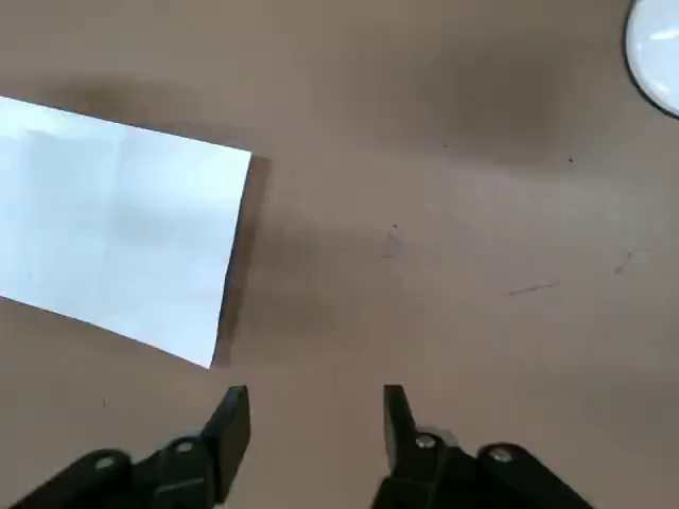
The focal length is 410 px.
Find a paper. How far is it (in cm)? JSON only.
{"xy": [117, 239], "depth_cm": 41.5}
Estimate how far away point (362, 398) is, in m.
0.386
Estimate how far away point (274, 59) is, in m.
0.373
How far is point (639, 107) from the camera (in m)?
0.327
